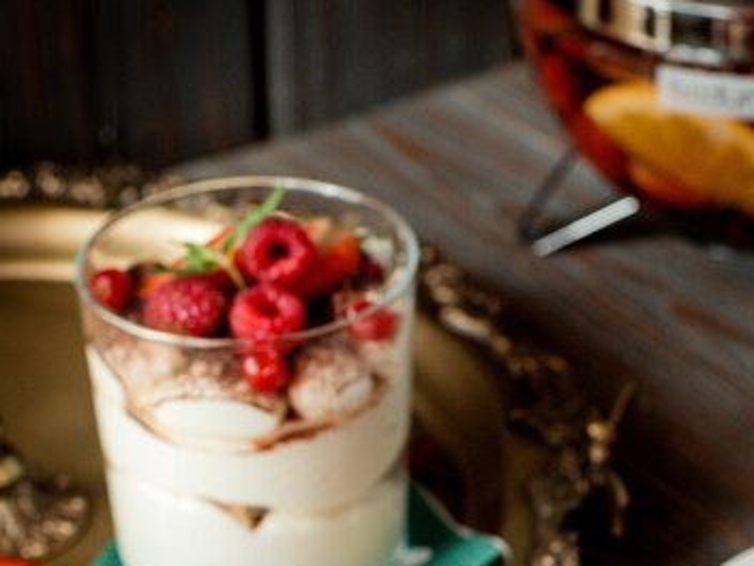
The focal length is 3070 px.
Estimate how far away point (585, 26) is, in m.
0.863
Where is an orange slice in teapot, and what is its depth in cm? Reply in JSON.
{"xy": [701, 153], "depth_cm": 86.1}
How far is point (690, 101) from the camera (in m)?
0.845
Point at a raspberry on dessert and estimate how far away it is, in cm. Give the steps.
Pixel: (185, 307)
Endpoints: (142, 309), (225, 305)
Size in the image = sqrt((225 - 142)^2 + (309 - 305)^2) = 83 px
True size: about 2.0 cm
Depth = focal length * true size / size in the image = 3070 * 2.0 / 83 = 74.0 cm
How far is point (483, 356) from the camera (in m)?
0.884
